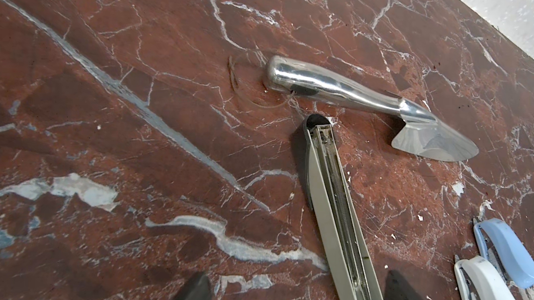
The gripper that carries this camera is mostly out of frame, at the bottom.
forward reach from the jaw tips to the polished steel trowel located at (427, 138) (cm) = 18.7
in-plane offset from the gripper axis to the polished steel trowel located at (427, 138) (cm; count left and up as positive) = -14.0, -4.4
